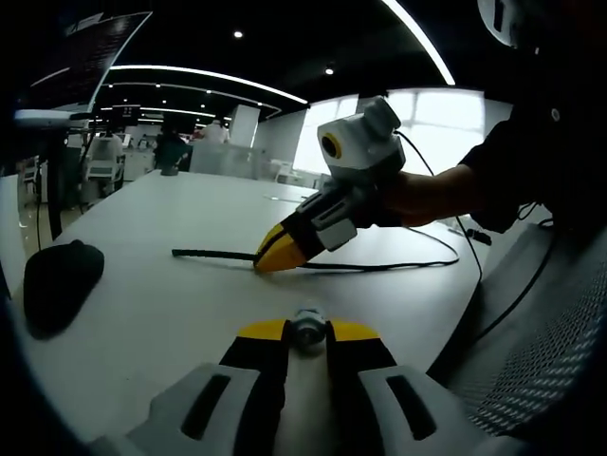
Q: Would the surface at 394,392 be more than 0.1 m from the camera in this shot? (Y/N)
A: N
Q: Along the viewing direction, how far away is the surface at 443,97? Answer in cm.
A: 191.9 cm.
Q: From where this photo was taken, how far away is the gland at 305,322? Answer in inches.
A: Roughly 4.2 in.
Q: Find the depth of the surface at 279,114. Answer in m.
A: Estimated at 5.777 m.
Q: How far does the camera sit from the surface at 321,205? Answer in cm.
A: Close to 21.2 cm.
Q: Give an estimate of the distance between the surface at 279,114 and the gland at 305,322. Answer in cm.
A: Somewhere around 690.7 cm.
